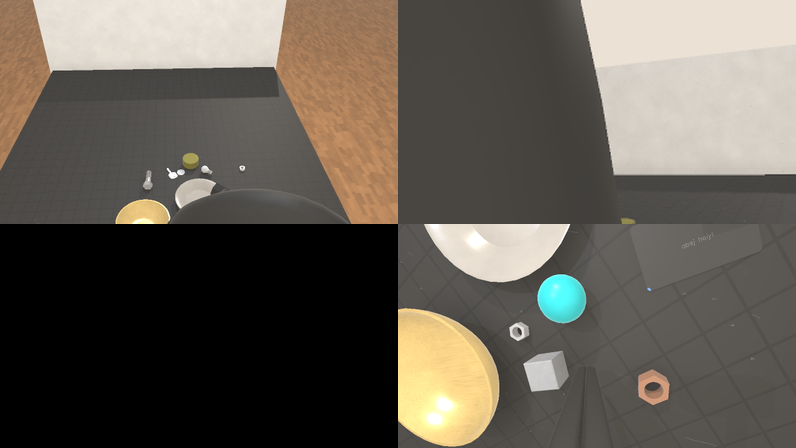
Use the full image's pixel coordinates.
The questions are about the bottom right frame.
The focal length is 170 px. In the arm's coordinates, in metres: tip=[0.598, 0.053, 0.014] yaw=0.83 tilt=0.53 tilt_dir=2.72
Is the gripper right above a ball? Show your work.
Ball: pixel (561, 299)
Where the gripper would land: (593, 357)
Gap right in the picture ≈ -0.014 m
Gap up in the picture ≈ 0.058 m
Picture right, in the arm's axes = (cos(yaw), sin(yaw)) = (cos(0.83), sin(0.83)) = (0.675, 0.738)
Picture up, in the arm's axes = (-sin(yaw), cos(yaw)) = (-0.738, 0.675)
Move = gap right × picture right + gap up × picture up = -0.014 × (0.675, 0.738) + 0.058 × (-0.738, 0.675) = (-0.052, 0.029) m
New position = tip + move = (0.598, 0.053) + (-0.052, 0.029) = (0.546, 0.082) m
Distance to move = √((-0.052)² + 0.029²) = 0.060 m
Lined up (within 0.02 m)? 0.060 ≥ 0.02, so no
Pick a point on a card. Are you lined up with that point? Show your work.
Card: pixel (689, 249)
Where the gripper would land: (593, 357)
Gap right in the picture ≈ 0.081 m
Gap up in the picture ≈ 0.095 m
Picture right, in the arm's axes = (cos(yaw), sin(yaw)) = (cos(0.83), sin(0.83)) = (0.675, 0.738)
Picture up, in the arm's axes = (-sin(yaw), cos(yaw)) = (-0.738, 0.675)
Move = gap right × picture right + gap up × picture up = 0.081 × (0.675, 0.738) + 0.095 × (-0.738, 0.675) = (-0.015, 0.124) m
New position = tip + move = (0.598, 0.053) + (-0.015, 0.124) = (0.583, 0.177) m
Distance to move = √((-0.015)² + 0.124²) = 0.125 m
Lined up (within 0.02 m)? 0.125 ≥ 0.02, so no
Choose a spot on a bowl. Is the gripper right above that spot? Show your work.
Bowl: pixel (443, 379)
Where the gripper would land: (593, 357)
Gap right in the picture ≈ -0.188 m
Gap up in the picture ≈ -0.038 m
Picture right, in the arm's axes = (cos(yaw), sin(yaw)) = (cos(0.83), sin(0.83)) = (0.675, 0.738)
Picture up, in the arm's axes = (-sin(yaw), cos(yaw)) = (-0.738, 0.675)
Move = gap right × picture right + gap up × picture up = -0.188 × (0.675, 0.738) + (-0.038) × (-0.738, 0.675) = (-0.099, -0.164) m
New position = tip + move = (0.598, 0.053) + (-0.099, -0.164) = (0.499, -0.111) m
Distance to move = √((-0.099)² + (-0.164)²) = 0.192 m
Lined up (within 0.02 m)? 0.192 ≥ 0.02, so no
